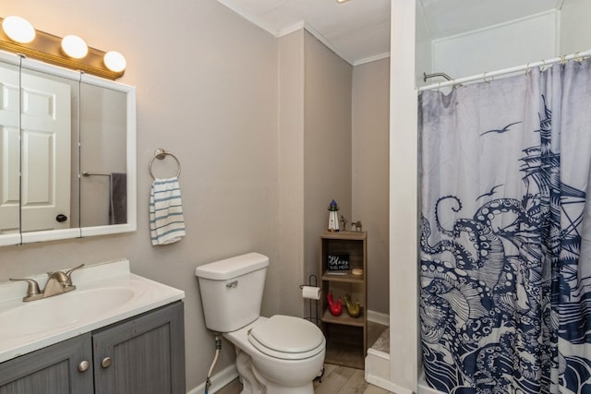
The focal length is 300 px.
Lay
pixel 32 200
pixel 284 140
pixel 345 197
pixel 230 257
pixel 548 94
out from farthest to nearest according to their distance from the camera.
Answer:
pixel 345 197, pixel 284 140, pixel 230 257, pixel 548 94, pixel 32 200

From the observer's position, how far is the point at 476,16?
2.12 meters

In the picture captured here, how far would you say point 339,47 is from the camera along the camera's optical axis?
260cm

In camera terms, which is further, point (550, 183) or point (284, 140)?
point (284, 140)

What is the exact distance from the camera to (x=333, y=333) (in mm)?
2518

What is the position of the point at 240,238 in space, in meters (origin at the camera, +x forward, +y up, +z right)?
(2.05, -0.29, -0.38)

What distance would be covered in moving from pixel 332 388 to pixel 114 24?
2363 millimetres

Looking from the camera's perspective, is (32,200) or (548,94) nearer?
(32,200)

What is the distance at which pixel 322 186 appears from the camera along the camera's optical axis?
246cm

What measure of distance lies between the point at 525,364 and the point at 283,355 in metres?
1.22

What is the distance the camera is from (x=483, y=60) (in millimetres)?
2287

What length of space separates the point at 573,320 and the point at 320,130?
187cm

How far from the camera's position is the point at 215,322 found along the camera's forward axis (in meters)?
1.75

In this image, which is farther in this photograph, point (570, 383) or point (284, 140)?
point (284, 140)

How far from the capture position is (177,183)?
64.1 inches

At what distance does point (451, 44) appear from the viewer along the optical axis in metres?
2.40

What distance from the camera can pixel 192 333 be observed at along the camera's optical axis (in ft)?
5.79

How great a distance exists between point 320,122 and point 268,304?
4.90 feet

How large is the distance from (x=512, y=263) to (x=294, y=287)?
1383mm

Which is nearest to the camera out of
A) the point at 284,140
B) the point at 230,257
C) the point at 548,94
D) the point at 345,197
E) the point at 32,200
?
the point at 32,200

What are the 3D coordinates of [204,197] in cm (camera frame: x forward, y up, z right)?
(182, 0, -55)

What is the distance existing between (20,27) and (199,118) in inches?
32.6

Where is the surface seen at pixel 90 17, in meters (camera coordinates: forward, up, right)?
(1.33, 0.80, -0.92)
